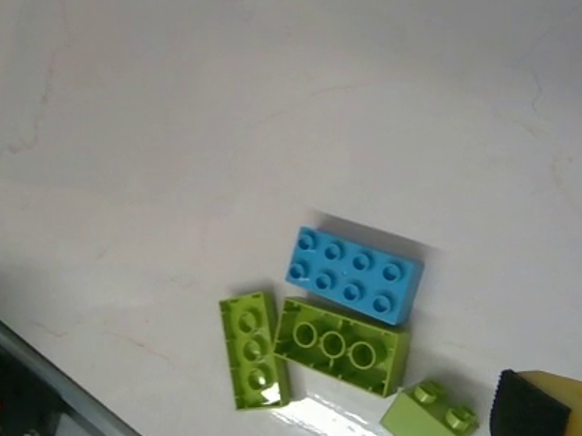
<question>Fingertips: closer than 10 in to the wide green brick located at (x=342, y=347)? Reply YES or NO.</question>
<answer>YES</answer>
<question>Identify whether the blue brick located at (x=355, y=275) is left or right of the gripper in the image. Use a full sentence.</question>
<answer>Horizontally, the blue brick located at (x=355, y=275) is offset from the gripper to the right.</answer>
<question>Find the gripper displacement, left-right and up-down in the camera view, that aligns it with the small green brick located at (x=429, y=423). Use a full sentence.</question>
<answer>Depth aside, aligning with the small green brick located at (x=429, y=423) needs a move of 3.7 in right and 5.0 in down.</answer>
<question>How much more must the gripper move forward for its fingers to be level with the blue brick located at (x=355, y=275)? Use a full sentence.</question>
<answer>Depth-wise, along the approach, the blue brick located at (x=355, y=275) lies in front of the fingers by 6.6 in.</answer>
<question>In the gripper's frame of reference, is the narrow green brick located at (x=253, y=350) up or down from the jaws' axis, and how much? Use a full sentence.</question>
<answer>The up/down offset of the narrow green brick located at (x=253, y=350) from the tool axis, in gripper coordinates, is 6.2 in down.</answer>
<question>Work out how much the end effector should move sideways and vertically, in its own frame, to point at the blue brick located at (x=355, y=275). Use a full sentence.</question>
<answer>The in-plane displacement from the gripper axis to the blue brick located at (x=355, y=275) amounts to 2.8 in right and 3.7 in down.</answer>
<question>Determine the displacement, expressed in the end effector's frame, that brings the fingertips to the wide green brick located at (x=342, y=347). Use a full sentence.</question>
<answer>The TCP reaches the wide green brick located at (x=342, y=347) after a tool-frame translation of 2.5 in right, 4.9 in down and 5.9 in forward.</answer>
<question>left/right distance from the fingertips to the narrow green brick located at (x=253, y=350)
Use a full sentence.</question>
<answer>Laterally, the narrow green brick located at (x=253, y=350) lies away from the gripper tips by 0.9 in right.</answer>
